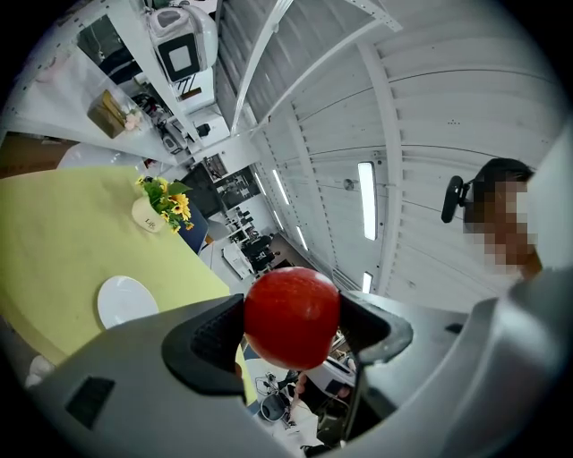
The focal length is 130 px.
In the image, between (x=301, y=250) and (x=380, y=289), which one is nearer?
(x=380, y=289)

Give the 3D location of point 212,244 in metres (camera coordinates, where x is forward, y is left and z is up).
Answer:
(3.119, 1.915, -0.408)

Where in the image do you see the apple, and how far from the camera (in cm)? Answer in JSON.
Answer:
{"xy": [291, 318], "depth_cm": 7.9}

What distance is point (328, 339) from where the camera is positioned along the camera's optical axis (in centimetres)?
8.2

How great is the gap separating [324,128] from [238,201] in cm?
454.7

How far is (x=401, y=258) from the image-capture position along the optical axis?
6.552ft

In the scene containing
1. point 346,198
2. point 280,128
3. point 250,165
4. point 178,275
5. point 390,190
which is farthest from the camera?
point 250,165

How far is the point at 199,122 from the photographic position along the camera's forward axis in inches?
56.86

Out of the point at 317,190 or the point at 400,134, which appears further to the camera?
the point at 317,190

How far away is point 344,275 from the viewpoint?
428.2cm

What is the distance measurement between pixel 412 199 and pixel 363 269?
2.391m

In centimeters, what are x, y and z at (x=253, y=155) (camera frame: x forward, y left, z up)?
(509.9, 145.6, 303.0)

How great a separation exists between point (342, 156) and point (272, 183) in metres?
3.513

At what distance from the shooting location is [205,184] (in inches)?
42.39

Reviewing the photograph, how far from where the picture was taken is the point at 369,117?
4.309 feet

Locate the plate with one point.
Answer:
(124,300)

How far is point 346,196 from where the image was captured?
2580 millimetres

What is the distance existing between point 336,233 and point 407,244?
78.03 inches

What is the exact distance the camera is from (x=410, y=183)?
4.376 ft
